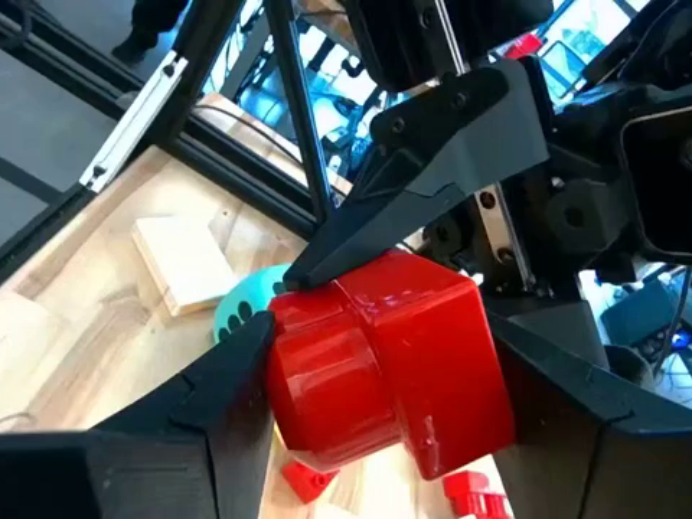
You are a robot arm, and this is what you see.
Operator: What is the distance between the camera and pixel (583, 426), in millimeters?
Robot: Depth: 63 millimeters.
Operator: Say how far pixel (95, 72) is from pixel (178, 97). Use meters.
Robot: That's roughly 0.118 meters.
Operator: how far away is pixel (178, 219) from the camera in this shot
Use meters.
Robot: Around 0.436 meters.
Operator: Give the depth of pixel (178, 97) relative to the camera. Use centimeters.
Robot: Estimated at 47.4 centimeters.
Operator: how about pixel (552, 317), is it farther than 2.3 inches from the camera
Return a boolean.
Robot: True
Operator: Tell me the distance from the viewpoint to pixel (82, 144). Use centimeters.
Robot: Its depth is about 157.7 centimeters.
